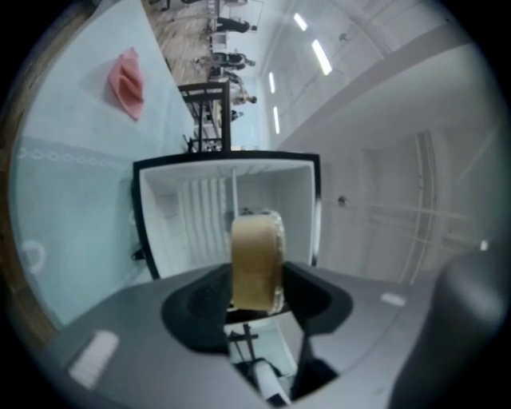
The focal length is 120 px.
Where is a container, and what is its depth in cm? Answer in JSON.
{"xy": [255, 260], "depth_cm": 9.7}
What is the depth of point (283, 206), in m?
0.438
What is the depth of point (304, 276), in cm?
6.6
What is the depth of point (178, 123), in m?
0.449
